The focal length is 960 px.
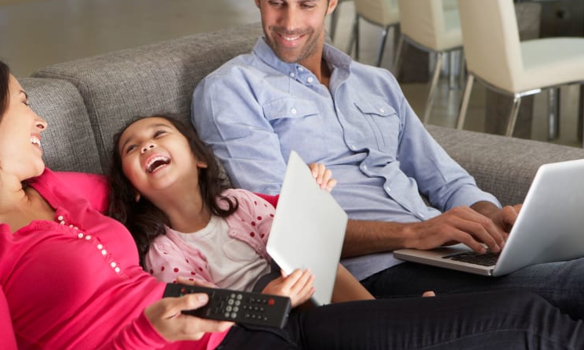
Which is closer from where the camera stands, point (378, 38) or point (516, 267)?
point (516, 267)

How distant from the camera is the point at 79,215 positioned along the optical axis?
65.5 inches

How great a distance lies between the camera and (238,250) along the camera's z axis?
1794 mm

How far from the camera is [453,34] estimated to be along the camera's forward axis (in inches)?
151

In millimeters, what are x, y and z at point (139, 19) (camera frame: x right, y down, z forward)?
(-1019, -1040, 6416)

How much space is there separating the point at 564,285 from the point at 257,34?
3.42ft

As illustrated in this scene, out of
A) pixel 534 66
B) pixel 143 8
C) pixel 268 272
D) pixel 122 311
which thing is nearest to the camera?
pixel 122 311

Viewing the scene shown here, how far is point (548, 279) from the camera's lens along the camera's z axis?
5.87 ft

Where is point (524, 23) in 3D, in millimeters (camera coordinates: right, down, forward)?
(918, -600, 3828)

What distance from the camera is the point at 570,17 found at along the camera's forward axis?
3.91m

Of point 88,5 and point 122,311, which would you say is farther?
point 88,5

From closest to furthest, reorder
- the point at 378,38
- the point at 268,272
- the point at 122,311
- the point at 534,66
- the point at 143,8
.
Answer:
the point at 122,311 → the point at 268,272 → the point at 534,66 → the point at 378,38 → the point at 143,8

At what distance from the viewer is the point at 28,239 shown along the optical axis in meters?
1.54

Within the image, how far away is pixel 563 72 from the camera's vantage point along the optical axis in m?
3.34

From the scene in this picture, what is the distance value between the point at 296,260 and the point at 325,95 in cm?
72

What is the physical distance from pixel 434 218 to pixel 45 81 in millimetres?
850

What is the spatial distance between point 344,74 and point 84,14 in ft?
15.8

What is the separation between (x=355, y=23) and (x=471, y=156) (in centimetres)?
254

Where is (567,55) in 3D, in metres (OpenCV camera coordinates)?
(0.96, -0.42, 3.40)

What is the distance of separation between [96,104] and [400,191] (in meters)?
0.68

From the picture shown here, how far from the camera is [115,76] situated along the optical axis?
6.72ft

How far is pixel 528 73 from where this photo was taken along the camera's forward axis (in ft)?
10.9
